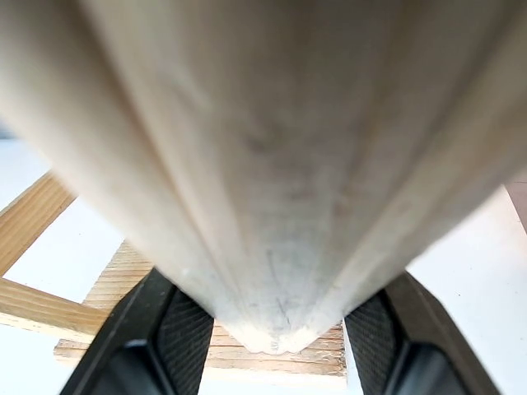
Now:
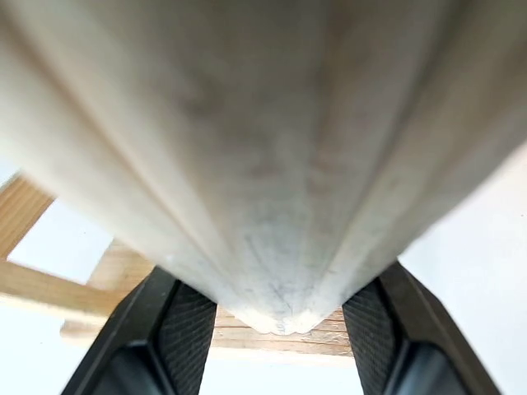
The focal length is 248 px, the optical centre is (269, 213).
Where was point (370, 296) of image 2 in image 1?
on the gripper
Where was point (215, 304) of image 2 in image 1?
on the gripper
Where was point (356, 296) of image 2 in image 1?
on the gripper
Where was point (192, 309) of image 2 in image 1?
on the gripper
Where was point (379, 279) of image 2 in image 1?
on the gripper
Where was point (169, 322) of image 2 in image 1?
on the gripper
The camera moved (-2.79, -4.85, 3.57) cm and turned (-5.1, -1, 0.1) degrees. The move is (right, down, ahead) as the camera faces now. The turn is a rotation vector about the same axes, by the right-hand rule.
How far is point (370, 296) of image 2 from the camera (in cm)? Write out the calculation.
Match in image 1: it moves with the camera, so can't triangulate
Depth: about 6.5 cm
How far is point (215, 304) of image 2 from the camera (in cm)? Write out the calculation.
Match in image 1: it moves with the camera, so can't triangulate
Depth: about 8.1 cm
